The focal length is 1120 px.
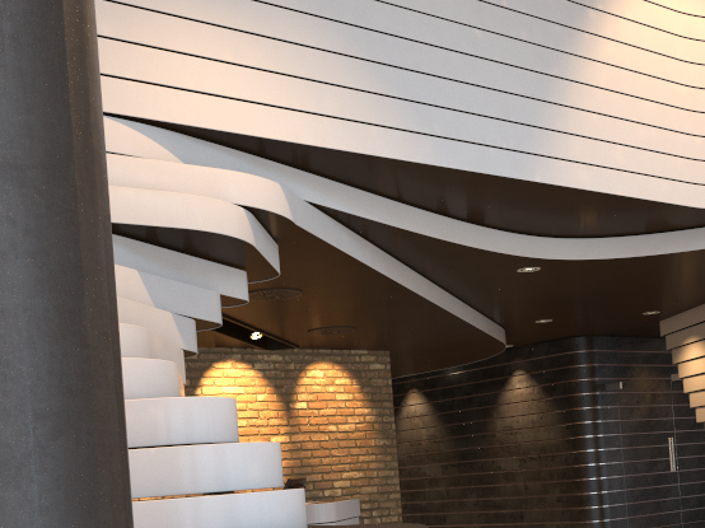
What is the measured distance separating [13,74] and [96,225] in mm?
195

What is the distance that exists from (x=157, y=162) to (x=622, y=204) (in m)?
3.69

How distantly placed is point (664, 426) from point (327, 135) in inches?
330

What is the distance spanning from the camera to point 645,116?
8036 millimetres

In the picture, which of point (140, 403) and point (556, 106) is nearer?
point (140, 403)

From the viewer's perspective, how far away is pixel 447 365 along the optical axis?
14.9 meters

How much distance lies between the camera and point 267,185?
606 cm

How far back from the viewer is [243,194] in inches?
232

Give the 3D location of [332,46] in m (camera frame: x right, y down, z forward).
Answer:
(-0.10, -1.16, 6.42)

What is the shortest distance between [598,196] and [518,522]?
7884 millimetres

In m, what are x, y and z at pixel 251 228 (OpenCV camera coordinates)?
(-0.52, -0.17, 5.97)

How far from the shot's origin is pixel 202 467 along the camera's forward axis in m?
3.89

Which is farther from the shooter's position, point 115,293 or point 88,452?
point 115,293

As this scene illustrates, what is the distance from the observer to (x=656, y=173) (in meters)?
8.00

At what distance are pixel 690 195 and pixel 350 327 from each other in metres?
3.61

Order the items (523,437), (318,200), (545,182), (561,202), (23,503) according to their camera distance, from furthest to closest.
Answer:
(523,437) → (561,202) → (545,182) → (318,200) → (23,503)

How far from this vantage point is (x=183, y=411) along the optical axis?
403 centimetres

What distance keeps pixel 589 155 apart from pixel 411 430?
945 centimetres

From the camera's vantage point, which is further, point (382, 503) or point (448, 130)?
point (382, 503)

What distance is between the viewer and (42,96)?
4.64 feet

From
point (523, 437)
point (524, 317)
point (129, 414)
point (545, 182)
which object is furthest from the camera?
point (523, 437)

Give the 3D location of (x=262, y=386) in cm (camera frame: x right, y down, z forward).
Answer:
(-93, 125, 1162)

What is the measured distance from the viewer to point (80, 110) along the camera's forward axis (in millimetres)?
1469
